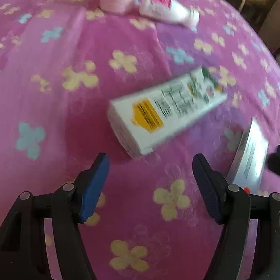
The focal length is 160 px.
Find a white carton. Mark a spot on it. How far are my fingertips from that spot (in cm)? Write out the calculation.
Where the fingertips would meet: pixel (150, 159), depth ≈ 13.1 cm
White carton: pixel (167, 111), depth ≈ 13.2 cm
Ahead = object depth - fingertip depth = 13.2 - 13.1 = 0.1 cm
Right of the fingertips ≈ 1.4 cm
Down from the fingertips ≈ -4.0 cm
Straight-line distance = √(ahead² + right² + down²) = √(0.1² + 1.4² + (-4.0)²) = 4.2 cm
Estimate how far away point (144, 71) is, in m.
0.20
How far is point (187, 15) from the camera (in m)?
0.25
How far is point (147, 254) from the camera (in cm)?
10.8
